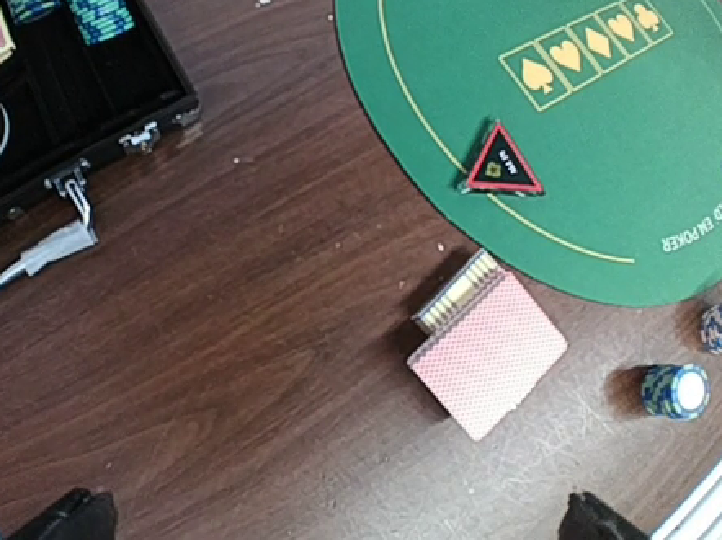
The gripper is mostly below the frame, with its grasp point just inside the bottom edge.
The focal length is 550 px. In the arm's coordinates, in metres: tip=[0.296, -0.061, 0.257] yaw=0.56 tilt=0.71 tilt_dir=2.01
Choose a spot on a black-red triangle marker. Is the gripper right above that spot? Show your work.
Black-red triangle marker: at (502, 168)
Spot straight below the gripper: (291, 437)
Gap right in the picture ≈ 0.148 m
Gap up in the picture ≈ 0.185 m
Picture right, in the arm's axes = (cos(yaw), sin(yaw)) = (cos(0.56), sin(0.56)) = (0.847, 0.531)
Picture up, in the arm's axes = (-sin(yaw), cos(yaw)) = (-0.531, 0.847)
Move = gap right × picture right + gap up × picture up = 0.148 × (0.847, 0.531) + 0.185 × (-0.531, 0.847) = (0.027, 0.235) m
Goal = tip + move = (0.296, -0.061) + (0.027, 0.235) = (0.323, 0.174) m
Length of the move = √(0.027² + 0.235²) = 0.237 m
Lined up (within 0.02 m)? 0.237 ≥ 0.02, so no
